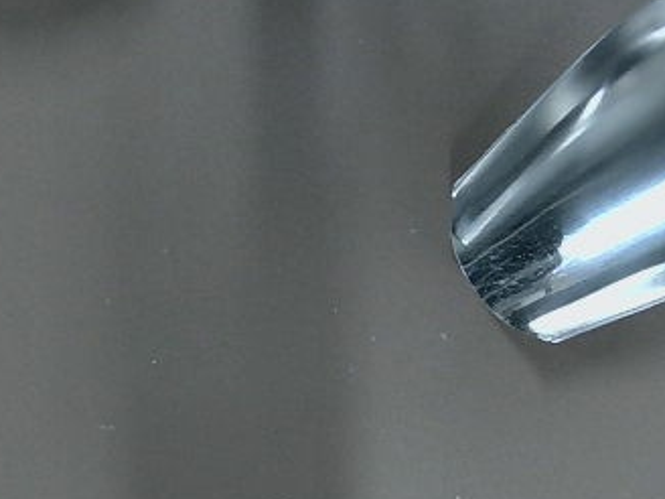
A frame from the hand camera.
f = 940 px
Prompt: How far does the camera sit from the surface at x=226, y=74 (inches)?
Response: 15.1

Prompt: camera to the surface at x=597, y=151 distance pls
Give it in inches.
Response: 13.3

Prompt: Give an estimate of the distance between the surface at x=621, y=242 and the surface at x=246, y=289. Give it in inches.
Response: 5.7

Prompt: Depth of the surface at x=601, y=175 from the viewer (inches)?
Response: 13.3

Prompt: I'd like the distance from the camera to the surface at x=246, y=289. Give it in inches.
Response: 14.8

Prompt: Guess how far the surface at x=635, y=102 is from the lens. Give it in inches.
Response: 13.2

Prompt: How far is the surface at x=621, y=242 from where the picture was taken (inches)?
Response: 13.3

